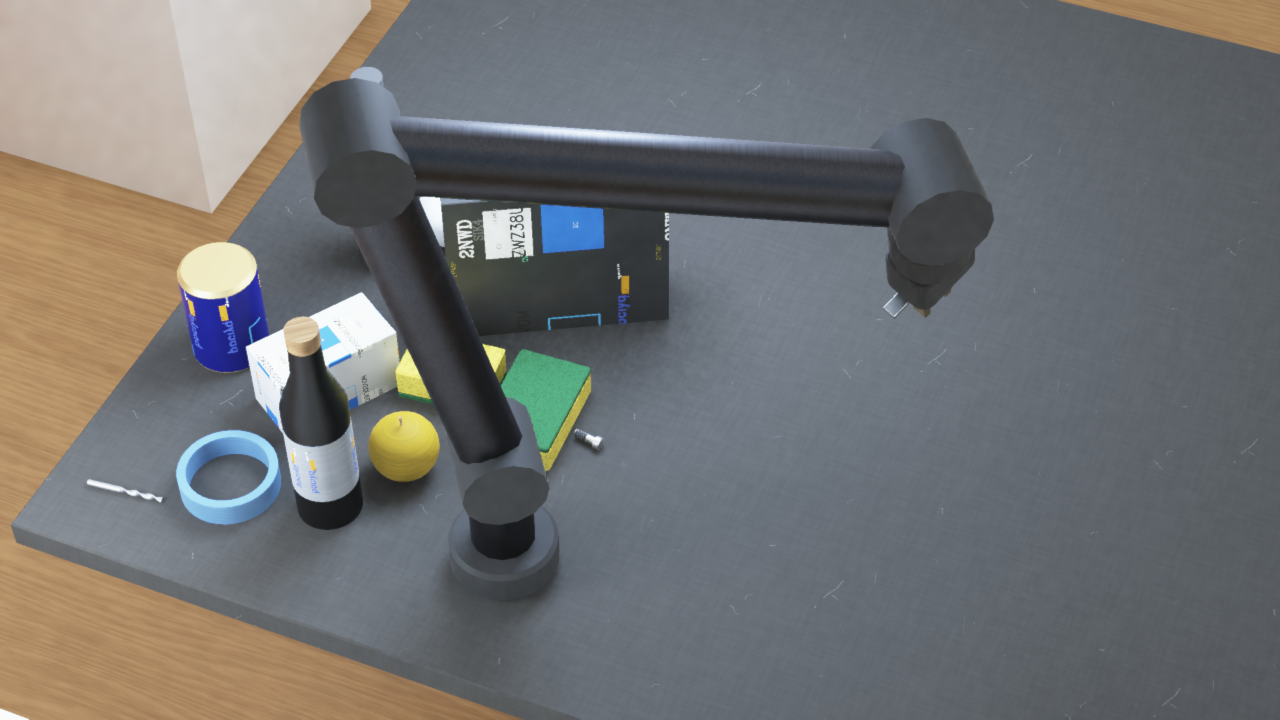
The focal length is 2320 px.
Range to the spot at (478, 305)? (in m) Answer: 2.22 m
Range to the box near (556, 265)? (in m) Answer: 2.20 m
Range to the can near (222, 305)? (in m) Answer: 2.15 m
Range to the spot at (487, 544)? (in m) Answer: 2.01 m
